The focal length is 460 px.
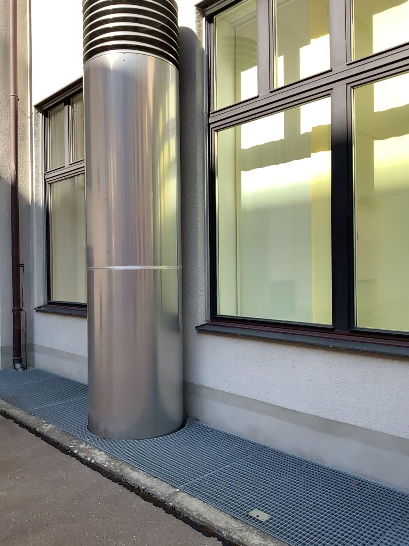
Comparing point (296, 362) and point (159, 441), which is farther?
point (159, 441)

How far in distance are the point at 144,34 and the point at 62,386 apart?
11.6 ft

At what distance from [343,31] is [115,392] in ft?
10.5

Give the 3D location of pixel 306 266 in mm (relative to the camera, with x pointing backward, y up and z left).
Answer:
(-3838, 40, -852)

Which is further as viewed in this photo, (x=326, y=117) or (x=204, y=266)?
(x=204, y=266)

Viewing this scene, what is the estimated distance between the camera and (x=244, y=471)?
9.63ft

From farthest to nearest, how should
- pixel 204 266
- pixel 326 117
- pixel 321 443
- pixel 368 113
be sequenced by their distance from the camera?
1. pixel 204 266
2. pixel 326 117
3. pixel 368 113
4. pixel 321 443

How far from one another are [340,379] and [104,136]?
8.06 ft

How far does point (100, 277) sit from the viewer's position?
11.5ft

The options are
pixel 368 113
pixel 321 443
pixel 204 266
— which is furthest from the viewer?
pixel 204 266

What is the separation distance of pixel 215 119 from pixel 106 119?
103 centimetres

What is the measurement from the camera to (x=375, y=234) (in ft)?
11.1

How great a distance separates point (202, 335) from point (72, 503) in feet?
5.60

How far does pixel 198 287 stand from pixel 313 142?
5.12 feet

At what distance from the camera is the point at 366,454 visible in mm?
2859

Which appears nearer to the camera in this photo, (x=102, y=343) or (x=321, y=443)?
(x=321, y=443)

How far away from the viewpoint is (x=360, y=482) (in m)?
2.80

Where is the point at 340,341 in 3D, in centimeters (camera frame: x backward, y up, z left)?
(-306, -47, -91)

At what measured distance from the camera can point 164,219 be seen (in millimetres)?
3846

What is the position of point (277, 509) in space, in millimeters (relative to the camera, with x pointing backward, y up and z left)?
(-2455, -1280, -385)

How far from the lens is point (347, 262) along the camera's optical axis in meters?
3.15

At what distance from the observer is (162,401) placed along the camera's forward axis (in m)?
3.61

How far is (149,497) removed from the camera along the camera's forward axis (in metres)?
2.67
